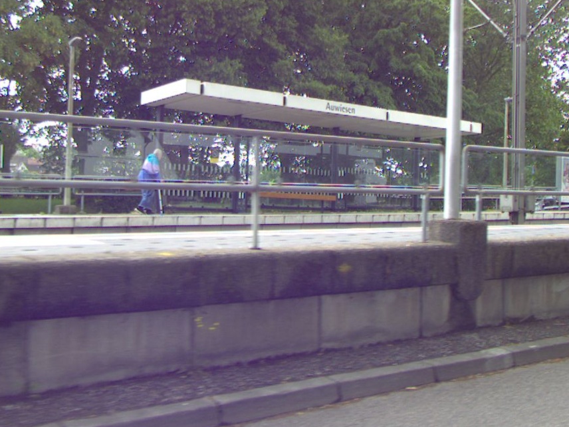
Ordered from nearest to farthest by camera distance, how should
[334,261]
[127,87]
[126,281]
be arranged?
[126,281]
[334,261]
[127,87]

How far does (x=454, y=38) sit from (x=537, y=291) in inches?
106

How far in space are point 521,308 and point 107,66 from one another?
920 inches

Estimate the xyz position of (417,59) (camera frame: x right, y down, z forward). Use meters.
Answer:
(6.27, -7.11, 32.26)

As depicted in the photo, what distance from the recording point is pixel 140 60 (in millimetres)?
26497

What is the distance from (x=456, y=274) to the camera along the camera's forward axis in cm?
629

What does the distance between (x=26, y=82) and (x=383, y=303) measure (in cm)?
2333

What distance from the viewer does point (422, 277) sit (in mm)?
6045

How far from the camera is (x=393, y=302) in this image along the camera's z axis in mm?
5930

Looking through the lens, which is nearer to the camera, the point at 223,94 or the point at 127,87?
the point at 223,94

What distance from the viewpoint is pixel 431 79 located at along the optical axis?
1337 inches

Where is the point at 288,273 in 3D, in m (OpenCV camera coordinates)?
(0.02, 0.43, 5.05)

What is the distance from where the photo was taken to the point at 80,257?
406 centimetres

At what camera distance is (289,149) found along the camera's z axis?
36345 mm

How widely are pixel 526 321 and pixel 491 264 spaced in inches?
30.9

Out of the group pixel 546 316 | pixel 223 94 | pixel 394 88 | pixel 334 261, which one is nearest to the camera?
pixel 334 261

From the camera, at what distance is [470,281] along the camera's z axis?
648 cm

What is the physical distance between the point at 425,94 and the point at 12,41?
2147 centimetres

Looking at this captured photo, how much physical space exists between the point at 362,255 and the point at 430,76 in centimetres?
3037

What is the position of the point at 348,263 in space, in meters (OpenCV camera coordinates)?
(0.51, 0.39, 5.47)

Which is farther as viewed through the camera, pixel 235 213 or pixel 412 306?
pixel 235 213

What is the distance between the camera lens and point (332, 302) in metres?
5.54

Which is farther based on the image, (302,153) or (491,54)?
(491,54)
